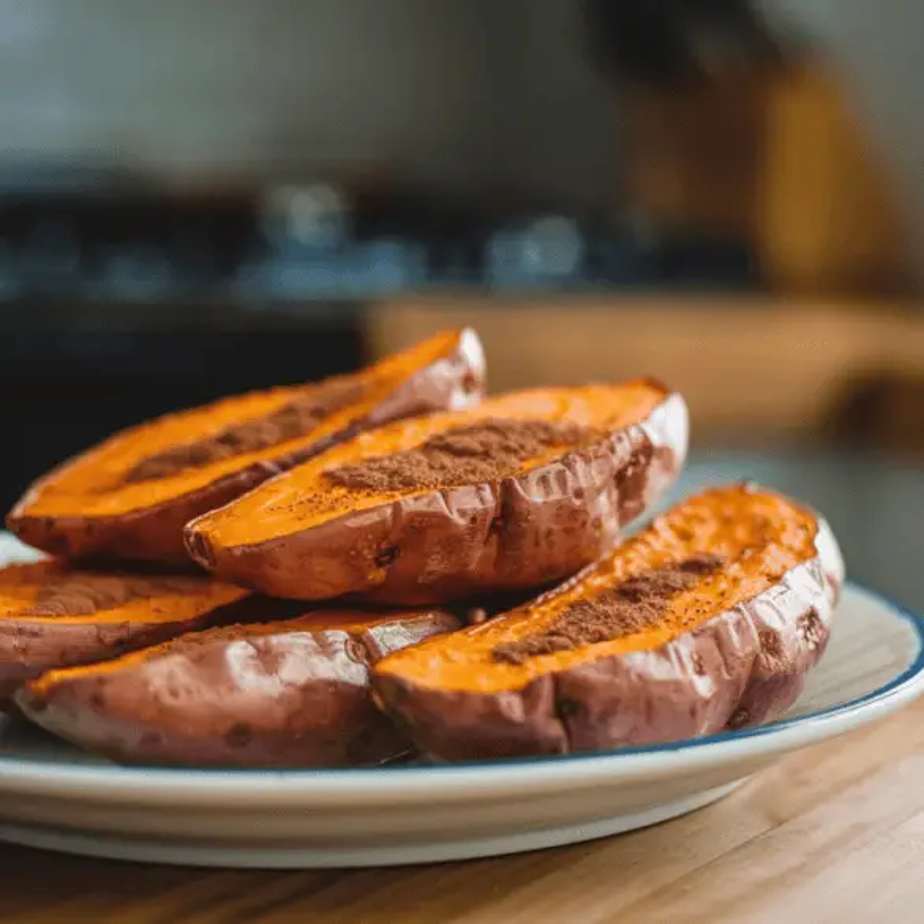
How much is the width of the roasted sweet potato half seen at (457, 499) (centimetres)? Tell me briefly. 4.6cm wide.
